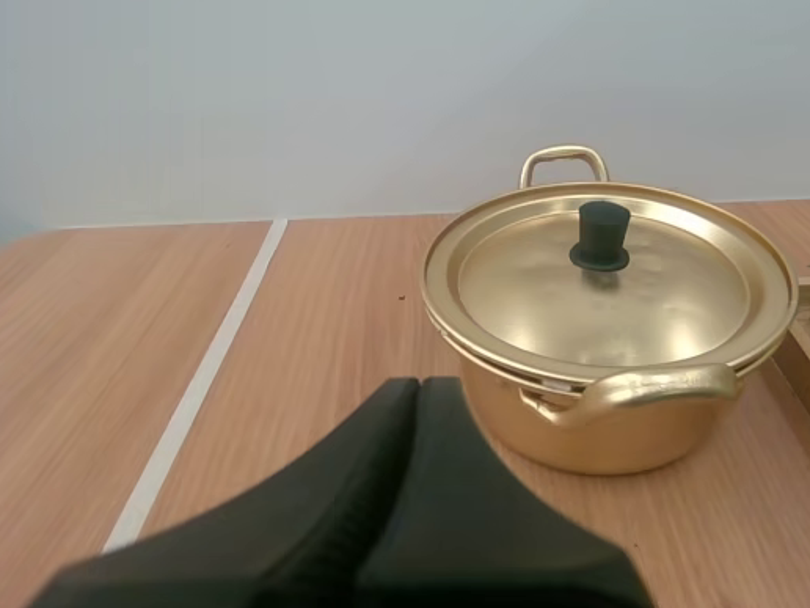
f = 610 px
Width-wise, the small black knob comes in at 0.8 inches.
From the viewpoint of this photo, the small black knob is 10.5 inches away.
